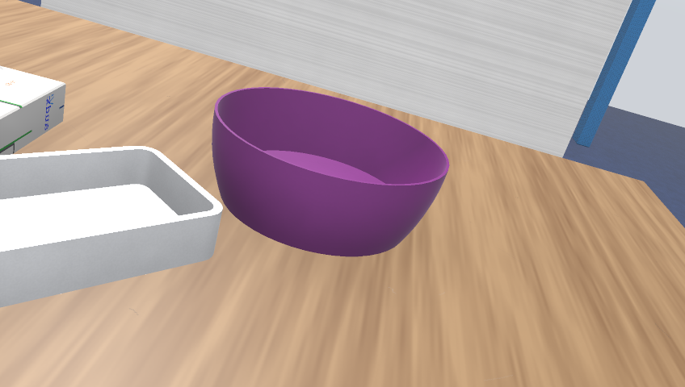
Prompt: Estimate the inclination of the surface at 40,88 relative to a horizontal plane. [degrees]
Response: 0°

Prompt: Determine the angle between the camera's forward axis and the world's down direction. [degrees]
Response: 66°

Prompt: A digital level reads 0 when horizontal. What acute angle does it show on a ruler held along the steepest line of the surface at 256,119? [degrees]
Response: 79°

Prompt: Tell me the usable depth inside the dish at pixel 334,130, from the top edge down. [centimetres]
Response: 3.7 centimetres

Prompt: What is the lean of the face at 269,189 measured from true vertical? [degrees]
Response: 9°

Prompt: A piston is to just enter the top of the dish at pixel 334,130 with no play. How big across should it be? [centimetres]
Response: 12.1 centimetres

